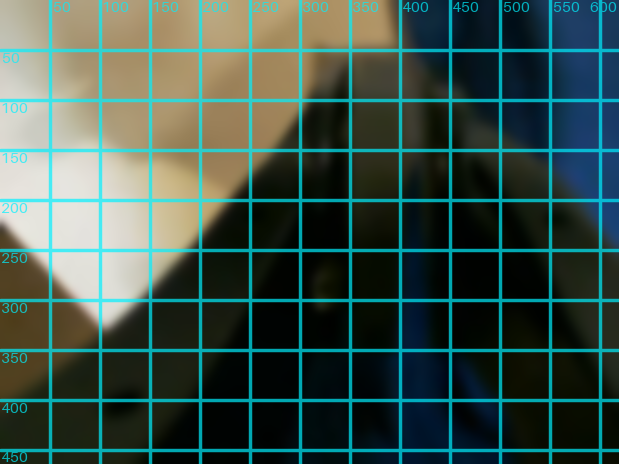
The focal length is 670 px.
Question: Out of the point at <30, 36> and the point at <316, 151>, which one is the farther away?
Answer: Seen from the camera, of the point at <30, 36> and the point at <316, 151> the further one is the point at <30, 36>.

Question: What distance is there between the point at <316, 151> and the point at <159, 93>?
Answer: The distance of the point at <316, 151> from the point at <159, 93> is about 13.9 cm.

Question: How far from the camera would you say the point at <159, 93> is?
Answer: The distance from the camera to the point at <159, 93> is 22.2 cm.

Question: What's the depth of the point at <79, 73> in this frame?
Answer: In camera coordinates, the point at <79, 73> has a depth of 23.5 cm.

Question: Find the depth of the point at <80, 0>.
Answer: The point at <80, 0> appears at a camera distance of 22.7 cm.

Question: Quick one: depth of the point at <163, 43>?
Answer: The depth of the point at <163, 43> is 21.7 cm.

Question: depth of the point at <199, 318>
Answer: The camera sees the point at <199, 318> at a depth of 7.1 cm.

